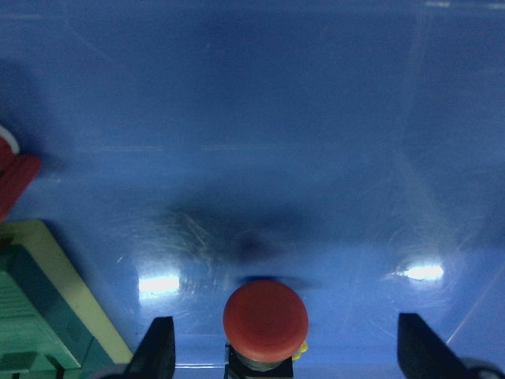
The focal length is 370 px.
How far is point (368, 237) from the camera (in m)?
0.166
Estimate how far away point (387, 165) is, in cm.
14.2
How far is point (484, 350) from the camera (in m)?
0.234
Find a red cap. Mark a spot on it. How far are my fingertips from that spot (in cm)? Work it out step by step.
Where the fingertips would meet: pixel (282, 321), depth ≈ 16.0 cm
Red cap: pixel (265, 319), depth ≈ 16.0 cm
Ahead = object depth - fingertip depth = 16.0 - 16.0 = 0.0 cm
Right of the fingertips ≈ -0.8 cm
Down from the fingertips ≈ -0.1 cm
Total distance = √(ahead² + right² + down²) = √(0.0² + (-0.8)² + (-0.1)²) = 0.8 cm
